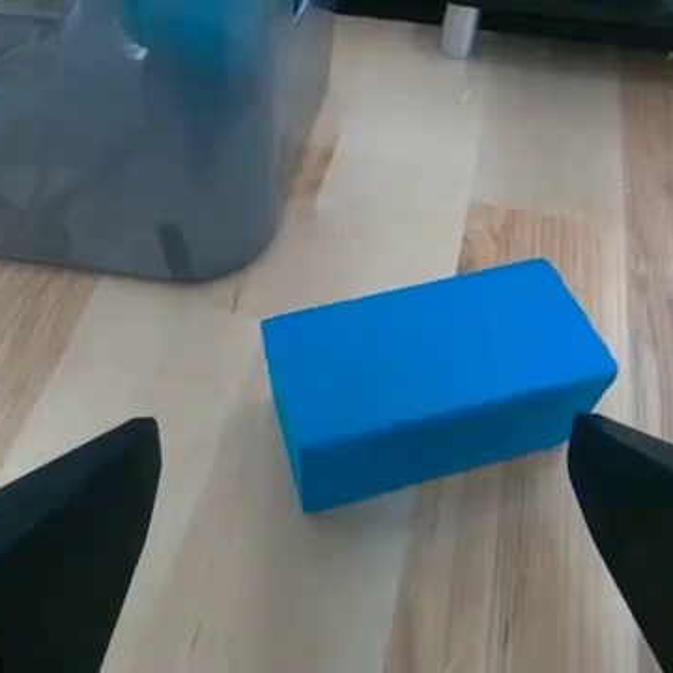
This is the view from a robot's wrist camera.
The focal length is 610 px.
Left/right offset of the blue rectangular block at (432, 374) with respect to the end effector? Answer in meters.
0.011m right
